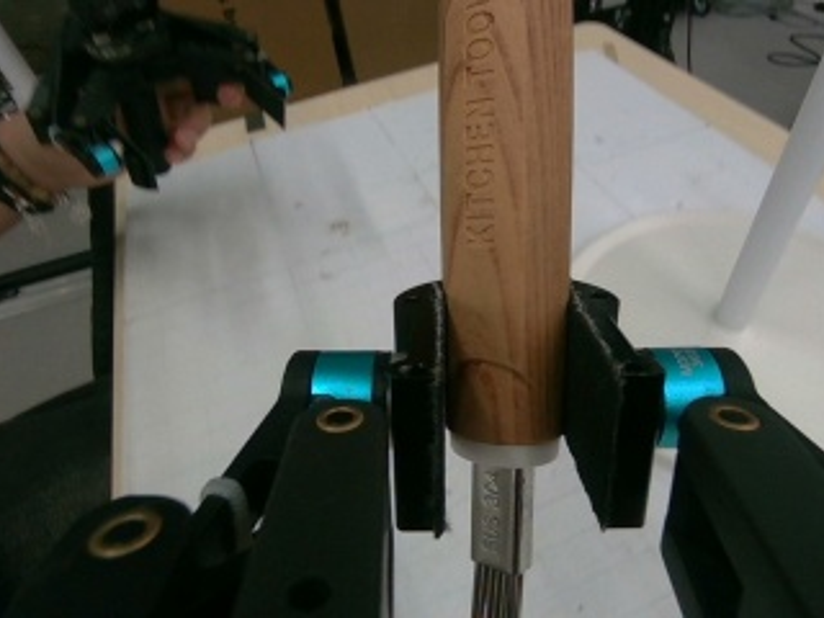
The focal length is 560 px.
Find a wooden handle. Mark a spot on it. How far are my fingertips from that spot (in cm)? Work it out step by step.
Where the fingertips would meet: at (486, 341), depth ~ 11.2 cm
Wooden handle: at (505, 37), depth ~ 9.0 cm
Forward = object depth - fingertip depth = 9.0 - 11.2 = -2.2 cm
Right of the fingertips ~ 0.1 cm
Down from the fingertips ~ -5.0 cm
Total distance = sqrt(forward**2 + right**2 + down**2) = sqrt((-2.2)**2 + 0.1**2 + (-5.0)**2) = 5.5 cm
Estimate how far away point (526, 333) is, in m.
0.09
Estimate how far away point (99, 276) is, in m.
0.51
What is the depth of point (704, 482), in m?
0.06
